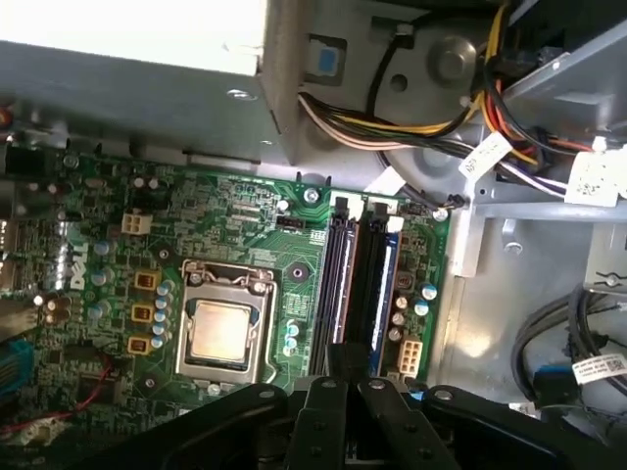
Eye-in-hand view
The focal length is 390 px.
gripper opening for the CPU socket seen at (229, 303): 50 millimetres.
the motherboard seen at (181, 286) depth: 214 millimetres.
d(the motherboard seen at (181, 286), the CPU socket seen at (229, 303)): 28 millimetres.
